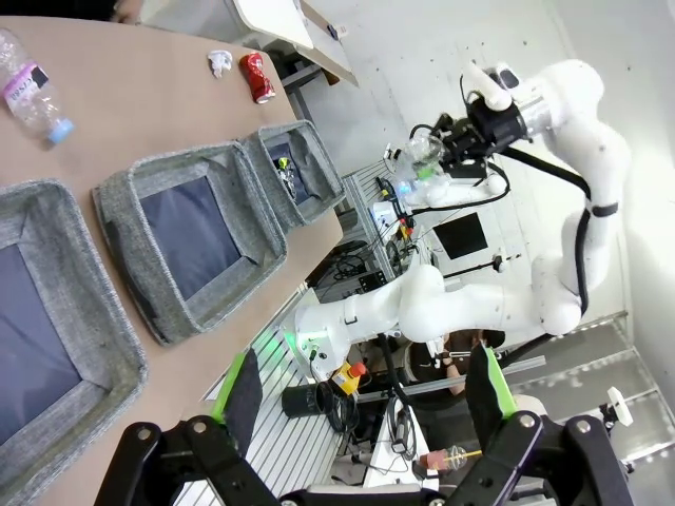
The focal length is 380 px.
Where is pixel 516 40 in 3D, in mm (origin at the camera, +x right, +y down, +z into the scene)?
(1544, -1934, 2728)

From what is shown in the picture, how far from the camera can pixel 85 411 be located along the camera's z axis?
0.310 meters

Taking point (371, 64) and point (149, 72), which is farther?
point (371, 64)

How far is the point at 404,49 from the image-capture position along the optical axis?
3.021 metres

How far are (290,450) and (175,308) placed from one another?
0.594 meters

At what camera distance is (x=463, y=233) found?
9.048 feet

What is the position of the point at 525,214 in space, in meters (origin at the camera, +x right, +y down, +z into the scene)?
(1.717, -0.424, 3.253)

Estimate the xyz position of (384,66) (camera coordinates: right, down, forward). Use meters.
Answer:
(0.392, -1.739, 3.126)

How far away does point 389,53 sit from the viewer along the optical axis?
306.5cm

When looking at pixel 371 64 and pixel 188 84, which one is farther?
pixel 371 64

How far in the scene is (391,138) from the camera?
3.353 metres

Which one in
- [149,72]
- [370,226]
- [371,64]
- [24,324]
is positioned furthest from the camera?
[371,64]

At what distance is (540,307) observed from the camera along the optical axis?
705mm

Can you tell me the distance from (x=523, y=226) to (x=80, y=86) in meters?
3.556

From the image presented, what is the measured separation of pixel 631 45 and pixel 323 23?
84.29 inches

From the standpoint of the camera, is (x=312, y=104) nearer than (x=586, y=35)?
No

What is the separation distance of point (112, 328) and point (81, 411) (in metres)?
0.098

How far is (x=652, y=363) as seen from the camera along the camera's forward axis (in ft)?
8.430

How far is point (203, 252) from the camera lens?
1.870ft

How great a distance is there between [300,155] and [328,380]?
2.076ft

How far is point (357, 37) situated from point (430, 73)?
2.455 feet

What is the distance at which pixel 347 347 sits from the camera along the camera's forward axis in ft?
3.280

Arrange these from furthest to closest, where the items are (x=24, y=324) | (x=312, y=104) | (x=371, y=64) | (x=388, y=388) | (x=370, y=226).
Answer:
1. (x=312, y=104)
2. (x=371, y=64)
3. (x=370, y=226)
4. (x=388, y=388)
5. (x=24, y=324)
